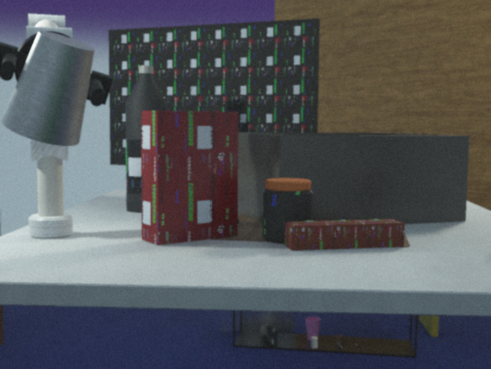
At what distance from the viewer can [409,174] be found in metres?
1.24

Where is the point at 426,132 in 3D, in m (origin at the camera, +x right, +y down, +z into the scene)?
(1.516, -0.434, 5.437)

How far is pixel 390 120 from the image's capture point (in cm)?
573.6

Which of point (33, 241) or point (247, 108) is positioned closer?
point (33, 241)

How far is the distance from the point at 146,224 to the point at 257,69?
64.2 cm

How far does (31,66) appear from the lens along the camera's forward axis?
2.070ft

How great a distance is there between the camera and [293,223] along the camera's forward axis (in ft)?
3.28

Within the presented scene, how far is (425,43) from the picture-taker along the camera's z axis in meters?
5.40

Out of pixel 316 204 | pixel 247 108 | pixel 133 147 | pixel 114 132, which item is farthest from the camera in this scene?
pixel 114 132

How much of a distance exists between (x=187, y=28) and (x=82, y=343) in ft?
7.12

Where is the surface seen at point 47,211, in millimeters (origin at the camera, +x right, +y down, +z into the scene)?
(-327, 45, 1073)

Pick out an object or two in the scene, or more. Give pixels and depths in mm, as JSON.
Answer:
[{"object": "jar", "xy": [285, 206], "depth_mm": 1023}]

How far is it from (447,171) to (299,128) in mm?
388

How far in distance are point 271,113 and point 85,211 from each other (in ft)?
1.61

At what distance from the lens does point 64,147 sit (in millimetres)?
1064

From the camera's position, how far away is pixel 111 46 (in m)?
1.71

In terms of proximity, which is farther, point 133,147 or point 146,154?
point 133,147

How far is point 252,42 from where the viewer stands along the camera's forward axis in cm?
155.4
